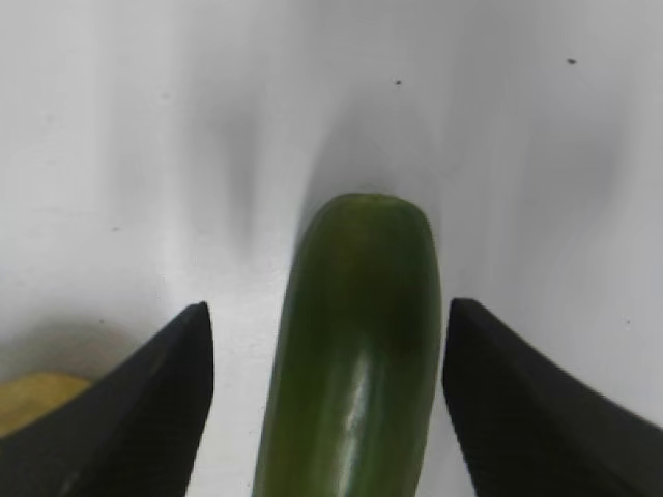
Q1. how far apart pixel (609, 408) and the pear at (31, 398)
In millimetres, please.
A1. It comes to 144 millimetres.

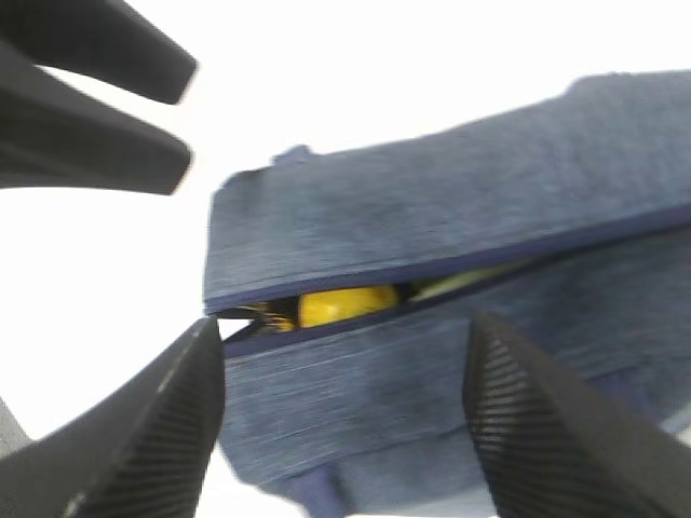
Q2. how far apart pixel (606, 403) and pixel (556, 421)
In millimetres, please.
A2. It comes to 11 millimetres.

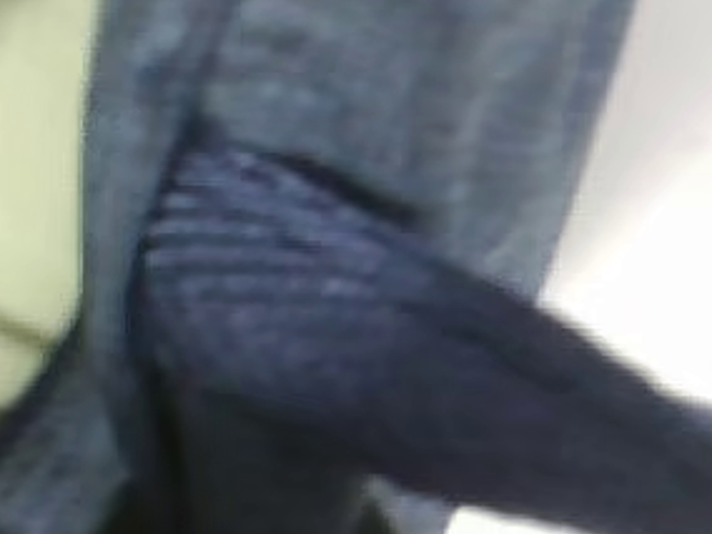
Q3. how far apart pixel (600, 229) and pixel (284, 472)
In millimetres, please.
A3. It comes to 143 millimetres.

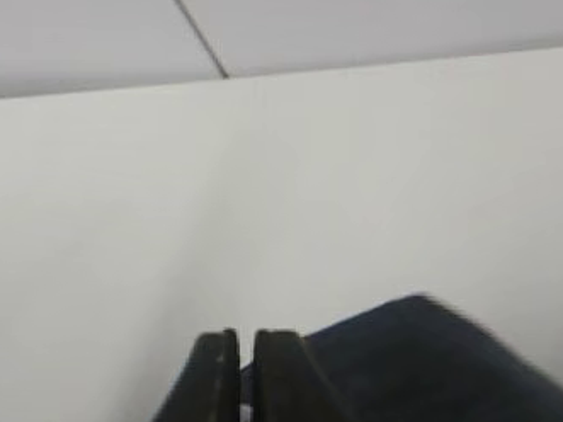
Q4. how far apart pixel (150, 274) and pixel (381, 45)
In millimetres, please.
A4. It comes to 200 millimetres.

